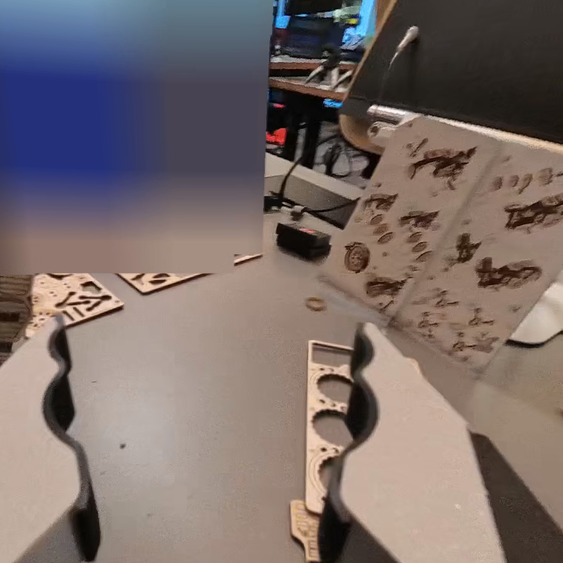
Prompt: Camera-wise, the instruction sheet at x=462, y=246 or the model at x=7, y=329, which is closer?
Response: The model.

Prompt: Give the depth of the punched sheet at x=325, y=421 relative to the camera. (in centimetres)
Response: About 29.0 centimetres.

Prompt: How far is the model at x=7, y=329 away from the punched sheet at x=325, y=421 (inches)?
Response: About 8.5 inches.

